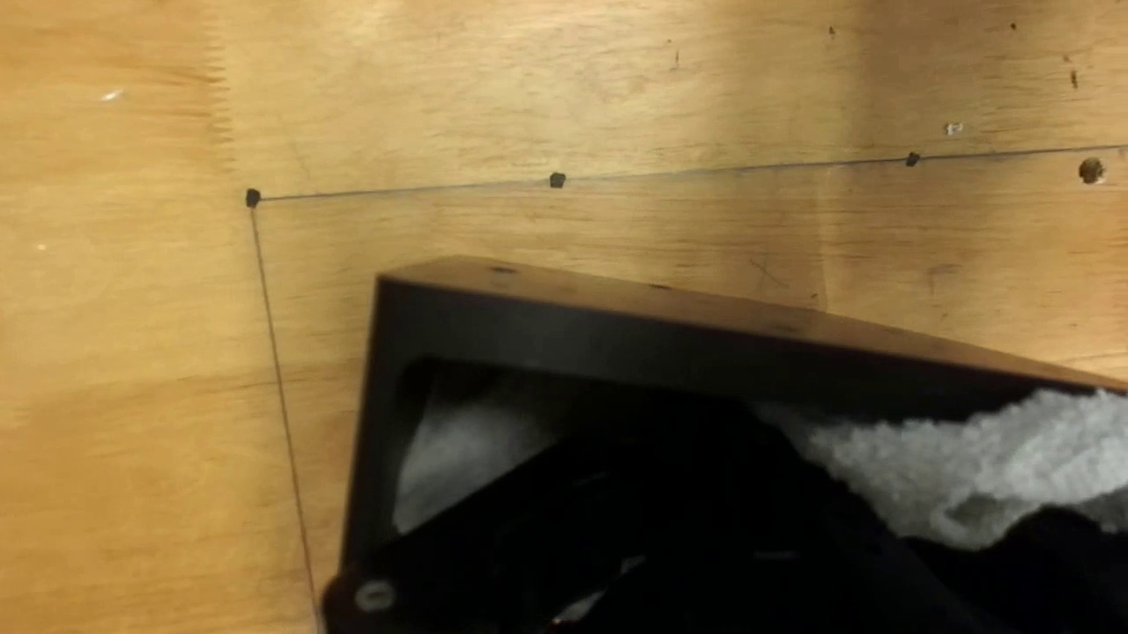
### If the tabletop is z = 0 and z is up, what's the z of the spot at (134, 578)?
0cm

